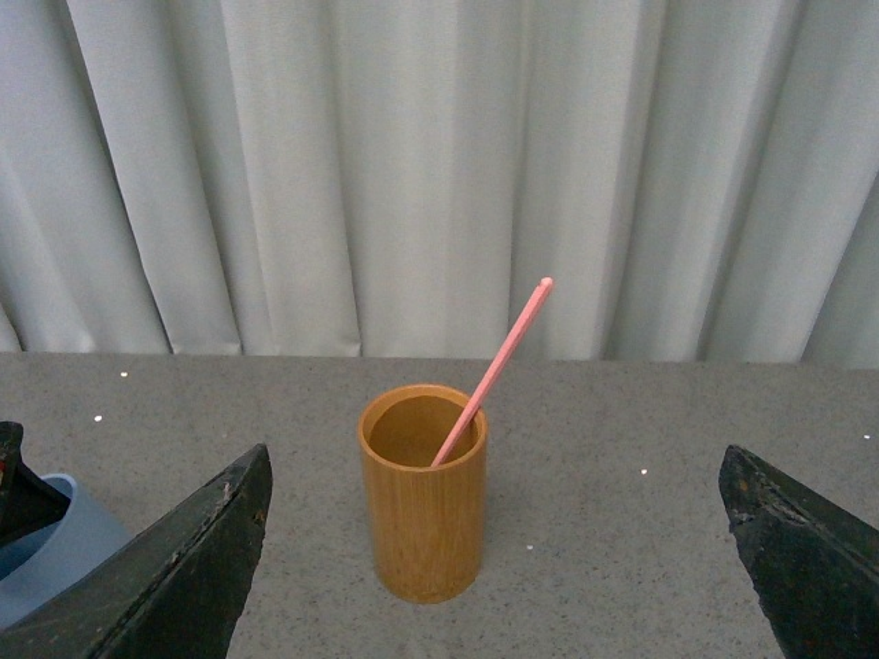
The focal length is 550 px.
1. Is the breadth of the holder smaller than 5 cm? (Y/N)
N.
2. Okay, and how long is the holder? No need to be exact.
15 cm.
